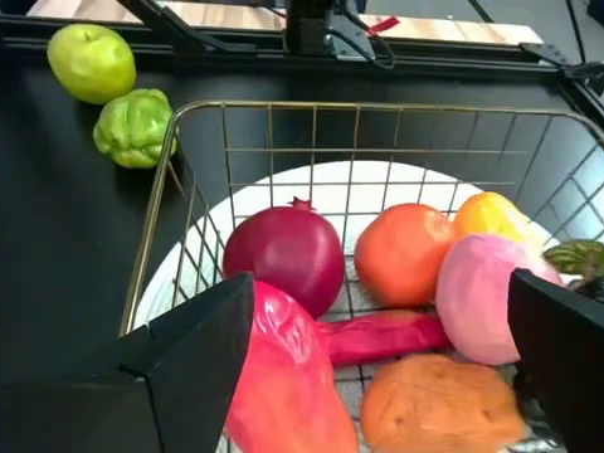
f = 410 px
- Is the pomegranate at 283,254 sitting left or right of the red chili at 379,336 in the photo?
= left
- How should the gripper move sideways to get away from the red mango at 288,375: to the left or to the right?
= right
